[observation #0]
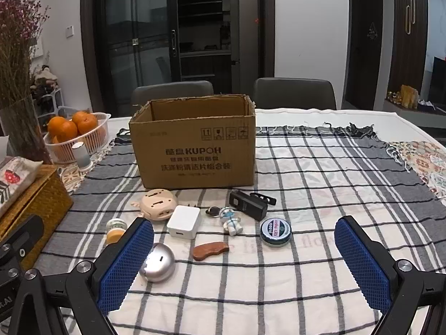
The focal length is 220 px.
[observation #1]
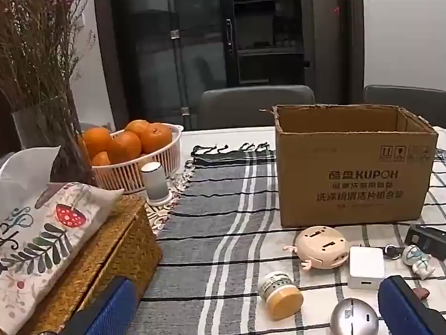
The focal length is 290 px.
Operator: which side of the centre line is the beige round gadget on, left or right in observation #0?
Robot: Left
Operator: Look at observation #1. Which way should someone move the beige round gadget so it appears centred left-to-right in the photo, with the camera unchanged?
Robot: Left
